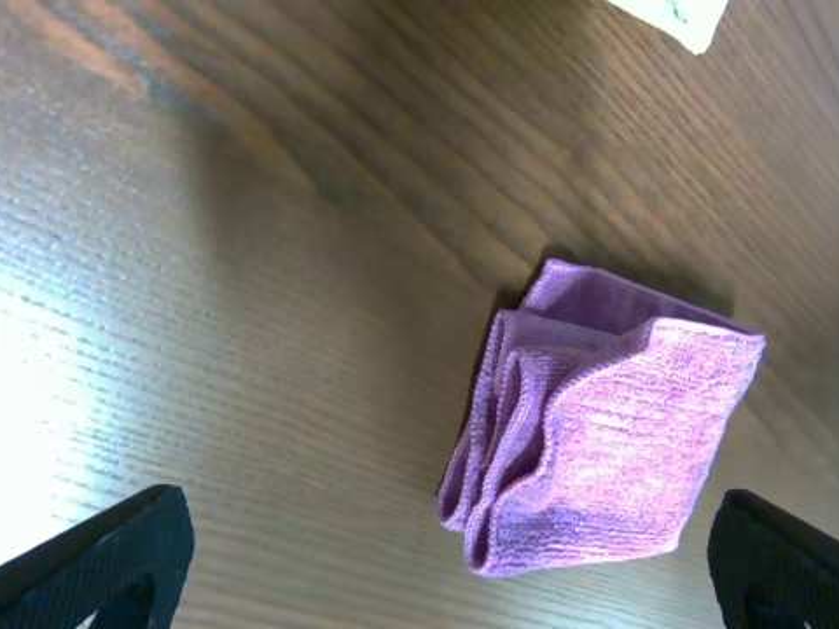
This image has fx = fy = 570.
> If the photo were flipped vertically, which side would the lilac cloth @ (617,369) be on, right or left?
right
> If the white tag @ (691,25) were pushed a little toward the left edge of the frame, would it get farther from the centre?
no
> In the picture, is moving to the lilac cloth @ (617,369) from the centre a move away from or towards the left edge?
away from
